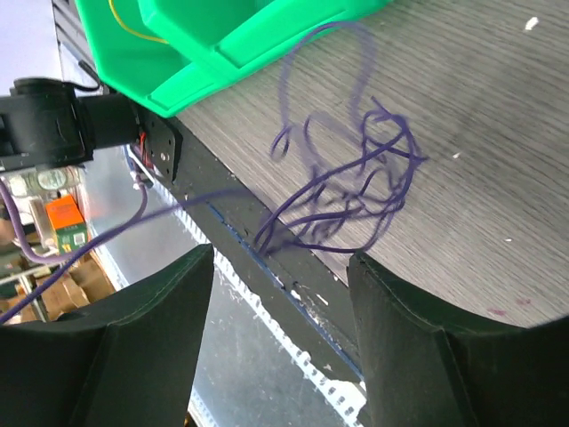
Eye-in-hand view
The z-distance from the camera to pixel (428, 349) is 6 centimeters.
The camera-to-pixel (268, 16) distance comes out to 18 centimeters.
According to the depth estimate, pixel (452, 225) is 19 centimeters from the camera.
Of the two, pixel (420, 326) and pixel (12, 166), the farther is pixel (12, 166).
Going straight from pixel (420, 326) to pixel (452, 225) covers 14 centimeters.
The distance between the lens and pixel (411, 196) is 20 centimeters.
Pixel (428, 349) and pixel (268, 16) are 18 centimeters apart.
